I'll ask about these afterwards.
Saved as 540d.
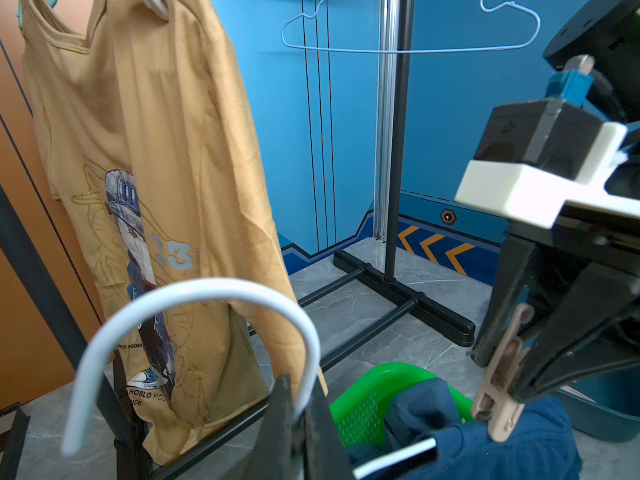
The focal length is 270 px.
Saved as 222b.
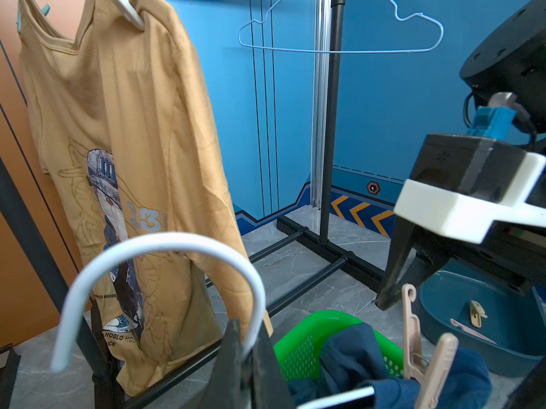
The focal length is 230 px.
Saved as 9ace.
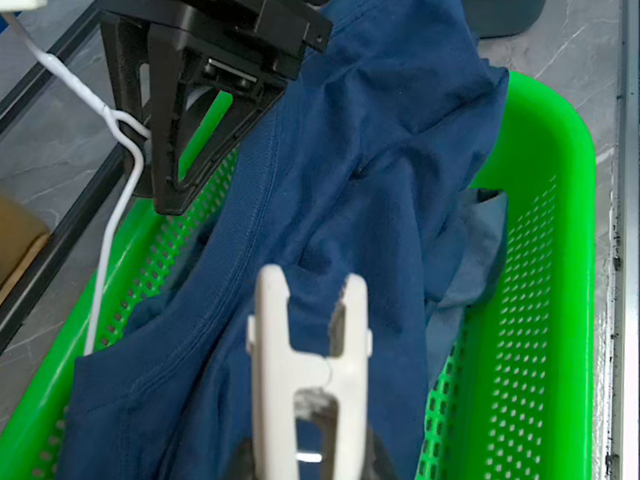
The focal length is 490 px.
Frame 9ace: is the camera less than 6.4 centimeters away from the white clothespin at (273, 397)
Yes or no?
No
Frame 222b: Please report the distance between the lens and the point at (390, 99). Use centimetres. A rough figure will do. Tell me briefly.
About 70 centimeters from the camera.
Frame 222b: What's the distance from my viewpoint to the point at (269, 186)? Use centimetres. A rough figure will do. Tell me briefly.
Estimated at 83 centimeters.
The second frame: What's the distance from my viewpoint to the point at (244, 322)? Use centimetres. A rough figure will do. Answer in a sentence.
I'd say 17 centimeters.
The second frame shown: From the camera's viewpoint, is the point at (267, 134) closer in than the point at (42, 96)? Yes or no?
No
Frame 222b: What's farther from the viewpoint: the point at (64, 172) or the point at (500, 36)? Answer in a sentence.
The point at (64, 172) is the more distant one.
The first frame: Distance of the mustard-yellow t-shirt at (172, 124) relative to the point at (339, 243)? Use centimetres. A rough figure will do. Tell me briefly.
~74 centimeters
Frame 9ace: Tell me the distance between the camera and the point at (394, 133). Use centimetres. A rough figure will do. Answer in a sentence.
The camera is 30 centimeters from the point at (394, 133).
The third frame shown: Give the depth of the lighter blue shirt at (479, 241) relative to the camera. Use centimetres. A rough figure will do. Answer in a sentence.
The depth is 33 centimeters.
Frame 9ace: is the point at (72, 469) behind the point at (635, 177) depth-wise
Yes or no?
No
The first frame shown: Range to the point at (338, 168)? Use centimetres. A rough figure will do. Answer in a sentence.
The point at (338, 168) sits about 80 centimeters away.
